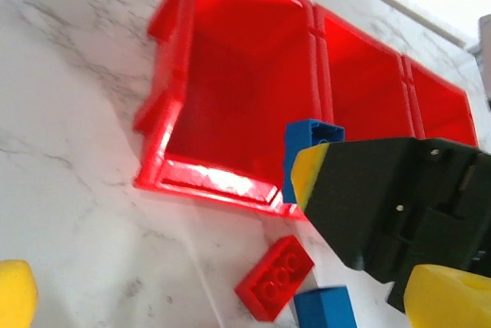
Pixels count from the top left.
If something struck the blue lego at [324, 309] on its right as seen in the photo, would the blue lego at [324, 309] move toward the middle or the edge of the frame?
1: the middle 2: the edge
1: the middle
Swinging the camera to the left, is the blue lego at [324, 309] lost from view earlier or later than the middle of the current shot?
1: earlier 2: later
1: earlier
